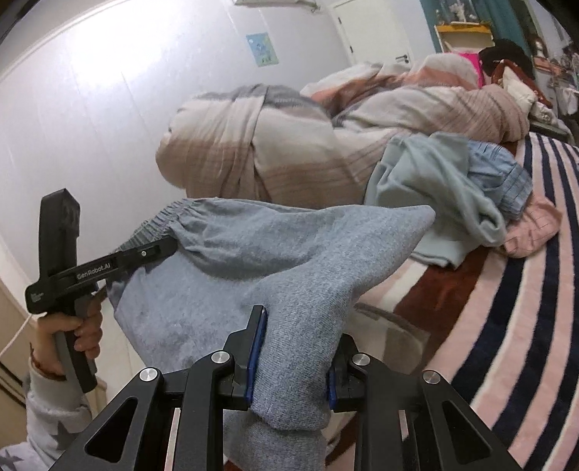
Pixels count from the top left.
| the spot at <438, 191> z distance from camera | 10.7 inches |
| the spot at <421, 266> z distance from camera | 11.3 inches |
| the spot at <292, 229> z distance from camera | 6.7 inches |
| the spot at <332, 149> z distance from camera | 14.9 inches |
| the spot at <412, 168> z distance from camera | 12.0 inches |
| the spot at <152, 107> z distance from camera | 59.9 inches |
